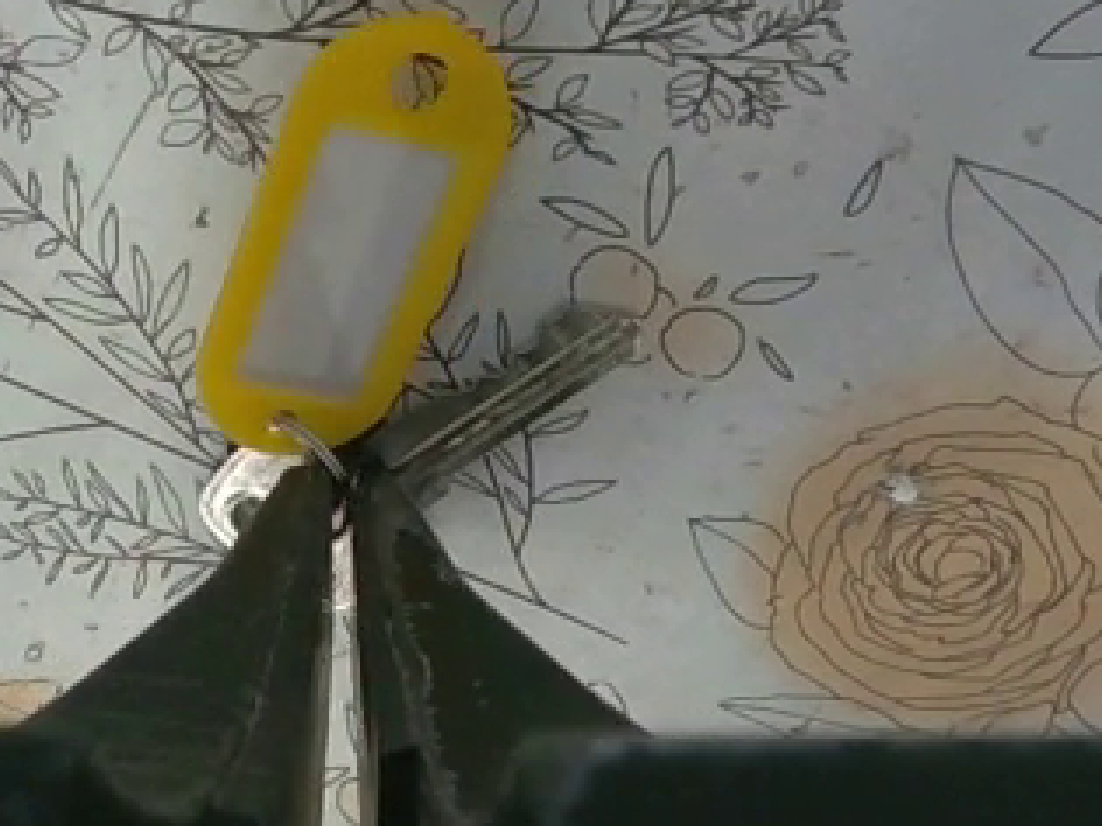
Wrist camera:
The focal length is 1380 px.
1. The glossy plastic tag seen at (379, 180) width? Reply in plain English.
I'd say 0.8 in.
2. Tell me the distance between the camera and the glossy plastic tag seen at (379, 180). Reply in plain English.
Depth: 5.2 in.
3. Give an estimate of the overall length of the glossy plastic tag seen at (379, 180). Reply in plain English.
around 1.9 in
